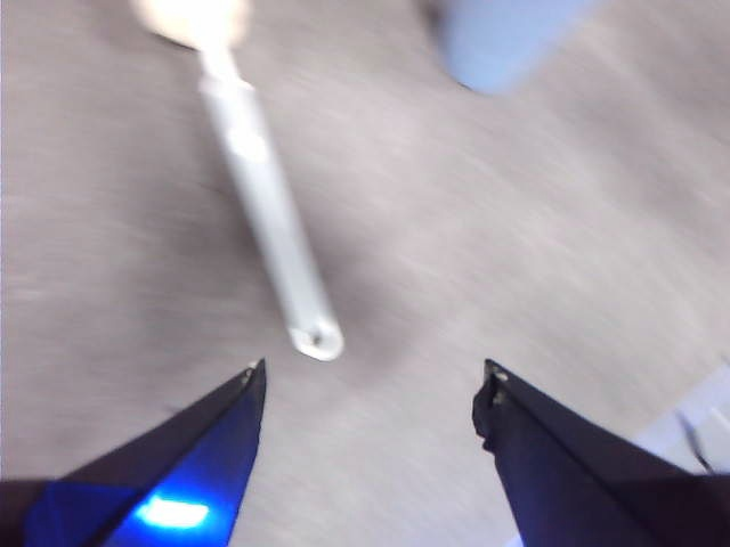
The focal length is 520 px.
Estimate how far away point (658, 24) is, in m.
0.390
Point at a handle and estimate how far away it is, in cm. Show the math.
Pixel: (240, 122)
Edge pixels: (222, 75), (325, 359)
Apparent size = sqrt((325 - 222)^2 + (359 - 75)^2) = 302 px
Real size: about 17.5 cm
Depth = focal length * real size / apparent size = 520 * 17.5 / 302 = 30.1 cm
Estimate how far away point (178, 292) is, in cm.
27.1
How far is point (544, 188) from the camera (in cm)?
33.0
